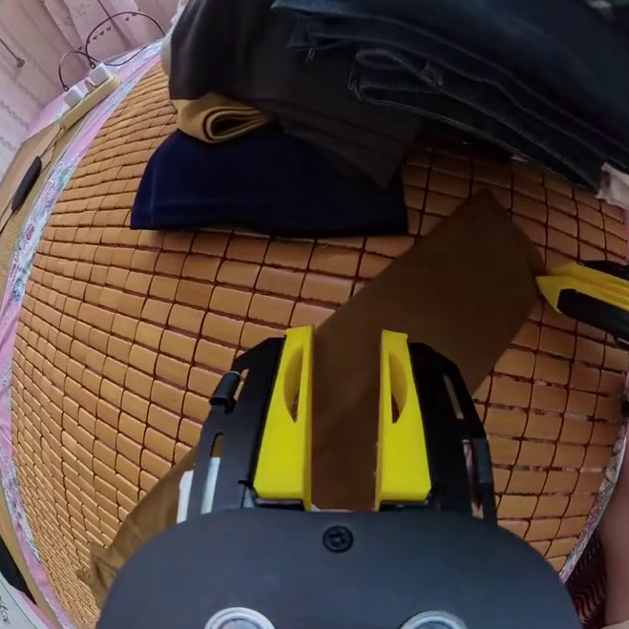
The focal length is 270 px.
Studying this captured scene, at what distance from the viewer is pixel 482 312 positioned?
0.144 meters

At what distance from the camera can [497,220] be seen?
153 mm

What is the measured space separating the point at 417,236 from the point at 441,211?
2.8 cm

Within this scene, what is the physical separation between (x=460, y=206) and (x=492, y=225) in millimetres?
26

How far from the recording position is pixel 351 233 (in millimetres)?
176

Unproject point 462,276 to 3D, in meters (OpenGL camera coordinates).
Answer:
(0.092, 0.025, -0.152)

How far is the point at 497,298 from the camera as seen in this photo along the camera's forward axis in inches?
5.63

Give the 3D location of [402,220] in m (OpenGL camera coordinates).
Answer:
(0.057, 0.063, -0.169)

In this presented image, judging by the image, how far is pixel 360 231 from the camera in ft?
0.573

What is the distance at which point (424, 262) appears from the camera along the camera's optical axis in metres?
0.159

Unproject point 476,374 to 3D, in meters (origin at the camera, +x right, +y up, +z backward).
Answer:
(0.094, -0.035, -0.137)

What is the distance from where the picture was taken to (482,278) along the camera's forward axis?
14.8cm

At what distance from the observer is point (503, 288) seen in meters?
0.143

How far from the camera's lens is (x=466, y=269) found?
0.498ft
